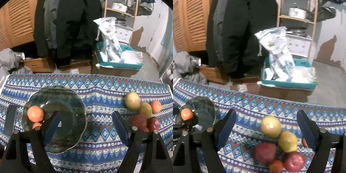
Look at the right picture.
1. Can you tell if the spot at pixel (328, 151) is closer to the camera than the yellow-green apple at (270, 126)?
yes
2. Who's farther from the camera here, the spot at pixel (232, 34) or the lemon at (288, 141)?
The spot at pixel (232, 34) is further away.
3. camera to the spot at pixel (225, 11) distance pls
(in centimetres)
Its depth is about 41.7 centimetres.
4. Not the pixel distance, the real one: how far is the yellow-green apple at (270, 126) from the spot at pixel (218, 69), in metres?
Around 0.790 metres.
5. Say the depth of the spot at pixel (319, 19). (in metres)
That's 0.519 metres.
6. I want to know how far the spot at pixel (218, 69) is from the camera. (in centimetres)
The spot at pixel (218, 69) sits about 85.9 centimetres away.
